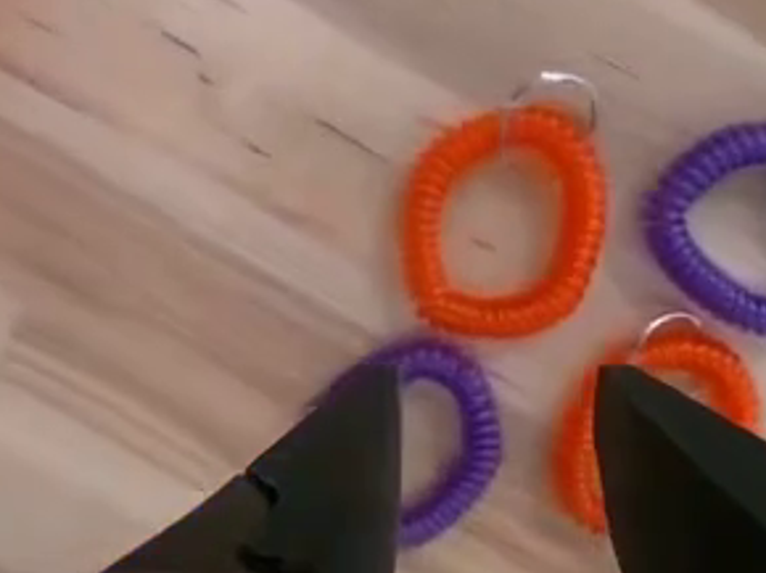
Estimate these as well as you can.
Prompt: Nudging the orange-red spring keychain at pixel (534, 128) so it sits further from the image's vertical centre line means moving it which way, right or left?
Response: right

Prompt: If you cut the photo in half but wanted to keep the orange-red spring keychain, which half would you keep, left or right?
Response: right

